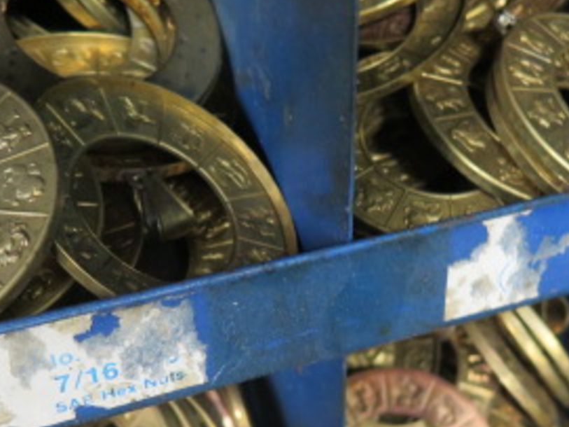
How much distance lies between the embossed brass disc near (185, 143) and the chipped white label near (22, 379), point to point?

Roughly 6.5 centimeters in a straight line.

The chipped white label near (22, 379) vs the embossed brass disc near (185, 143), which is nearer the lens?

The nearer one is the chipped white label.

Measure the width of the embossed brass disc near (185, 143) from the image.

roughly 5.8 centimeters

